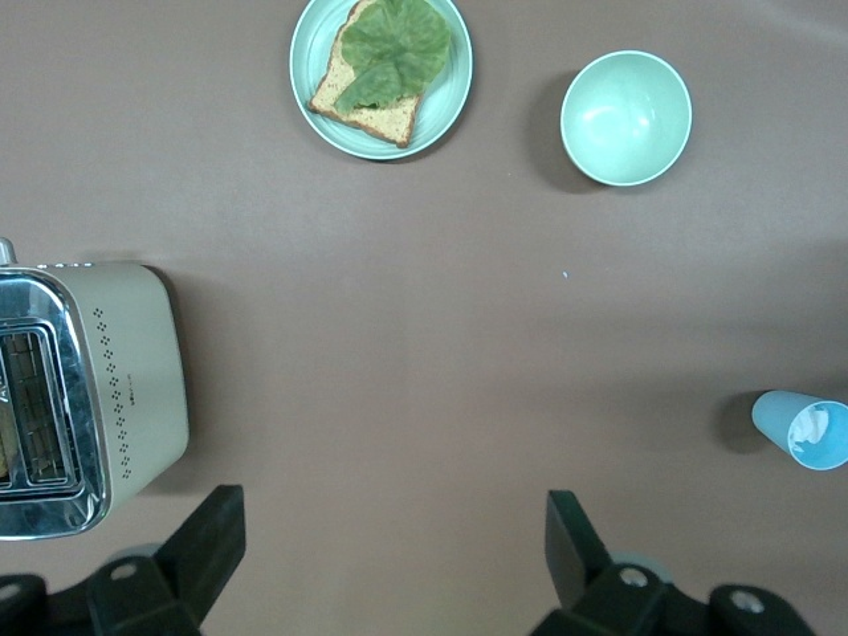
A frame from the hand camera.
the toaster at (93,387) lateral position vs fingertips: left 11.6 in
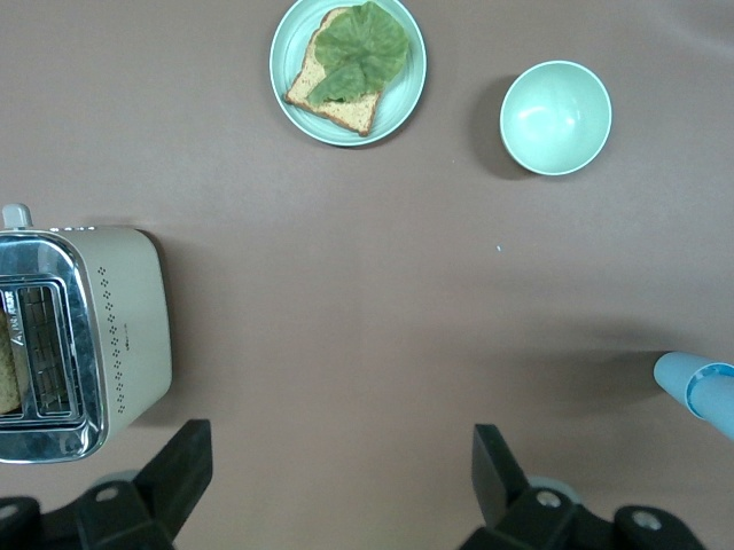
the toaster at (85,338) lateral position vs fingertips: left 11.4 in
